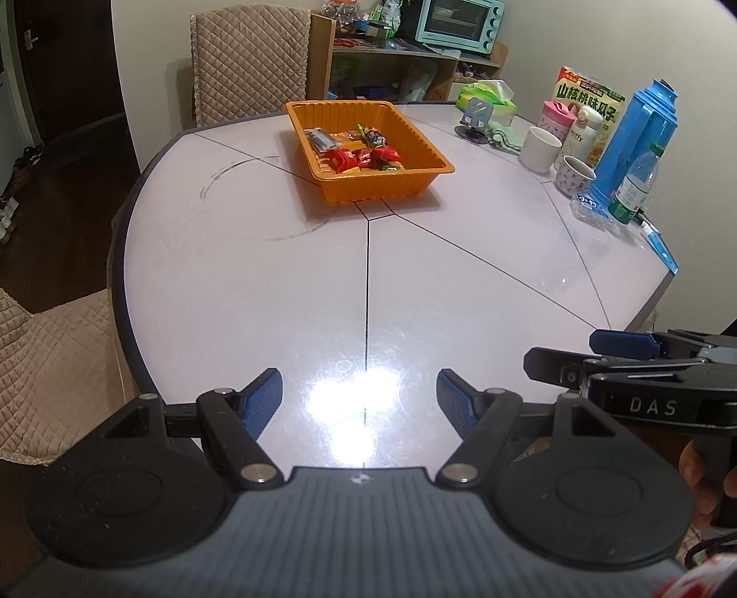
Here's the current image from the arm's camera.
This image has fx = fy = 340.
### Which sits in front relative to the camera, point x=250, y=284 or point x=74, y=376?
point x=250, y=284

### Do you think point x=234, y=448 or point x=355, y=181 is closer to the camera?
point x=234, y=448

### Going by depth from the camera, is point x=128, y=238 the nearer one relative to point x=261, y=541?
no

### Guess how far point x=399, y=376 is from the lens. Give it in metres. Digits only.
0.344

### Between point x=250, y=284 and point x=261, y=541, how far is it in metres? Digits only.
0.366

### Calculate the distance from point x=355, y=181 to point x=74, y=376. Give it in metres. Digits only.
0.728

